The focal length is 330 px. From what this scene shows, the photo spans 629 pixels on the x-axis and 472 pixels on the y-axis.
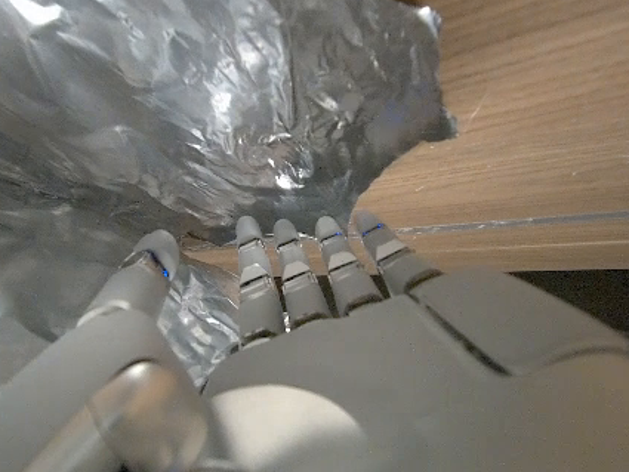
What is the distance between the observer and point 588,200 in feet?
0.874

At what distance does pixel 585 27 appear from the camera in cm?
12.1

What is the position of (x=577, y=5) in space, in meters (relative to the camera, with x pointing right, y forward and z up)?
(0.078, 0.113, 0.064)

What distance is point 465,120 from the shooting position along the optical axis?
6.63 inches

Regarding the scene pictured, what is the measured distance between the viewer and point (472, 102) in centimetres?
15.7

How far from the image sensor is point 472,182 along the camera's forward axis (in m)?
0.236

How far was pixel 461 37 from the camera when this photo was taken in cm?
12.2

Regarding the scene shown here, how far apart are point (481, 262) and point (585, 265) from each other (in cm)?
12.4

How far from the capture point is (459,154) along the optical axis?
201 millimetres

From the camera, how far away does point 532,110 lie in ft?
0.536

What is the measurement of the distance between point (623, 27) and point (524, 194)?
14.6cm

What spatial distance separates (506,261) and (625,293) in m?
0.184

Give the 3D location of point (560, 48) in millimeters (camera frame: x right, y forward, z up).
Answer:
(84, 129, 60)

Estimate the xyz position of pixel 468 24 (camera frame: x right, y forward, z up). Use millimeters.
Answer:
(49, 117, 64)

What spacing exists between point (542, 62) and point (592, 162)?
10.6 cm

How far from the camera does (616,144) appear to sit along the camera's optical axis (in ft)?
0.631
